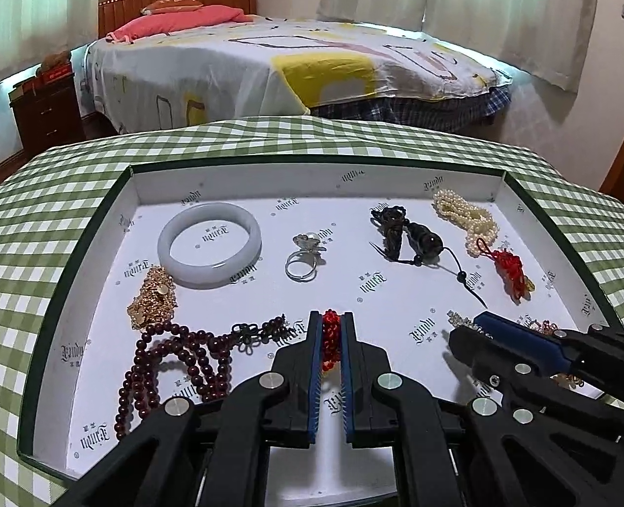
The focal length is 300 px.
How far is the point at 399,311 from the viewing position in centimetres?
16.6

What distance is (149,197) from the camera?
0.715 feet

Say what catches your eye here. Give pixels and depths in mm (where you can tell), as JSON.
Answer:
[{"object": "red knotted charm", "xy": [329, 337]}, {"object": "gold chain", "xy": [151, 297]}, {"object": "jade bangle", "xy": [209, 245]}, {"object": "nightstand", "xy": [46, 111]}, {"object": "white-lined tray", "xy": [86, 245], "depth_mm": 146}, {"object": "black bead pendant", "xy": [428, 244], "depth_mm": 190}]

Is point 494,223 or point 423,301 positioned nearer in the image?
point 423,301

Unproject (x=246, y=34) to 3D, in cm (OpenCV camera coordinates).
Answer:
(-20.0, -62.6, 69.2)

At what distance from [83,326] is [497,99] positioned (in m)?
1.54

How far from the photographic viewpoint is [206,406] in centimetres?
7.4

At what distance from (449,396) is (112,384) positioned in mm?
171

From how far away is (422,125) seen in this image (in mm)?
739

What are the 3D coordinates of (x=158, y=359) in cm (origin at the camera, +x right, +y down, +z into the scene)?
(-7.6, 5.2, 13.0)

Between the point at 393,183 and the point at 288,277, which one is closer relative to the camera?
the point at 288,277

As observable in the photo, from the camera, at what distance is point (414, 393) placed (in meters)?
0.07

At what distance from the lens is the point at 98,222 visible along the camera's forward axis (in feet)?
0.53

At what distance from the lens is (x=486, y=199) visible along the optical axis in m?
0.25

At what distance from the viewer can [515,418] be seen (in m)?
0.06

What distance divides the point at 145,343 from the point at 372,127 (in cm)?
39.8

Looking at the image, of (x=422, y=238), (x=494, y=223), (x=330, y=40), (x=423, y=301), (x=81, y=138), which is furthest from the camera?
(x=81, y=138)

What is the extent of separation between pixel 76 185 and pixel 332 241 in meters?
0.27
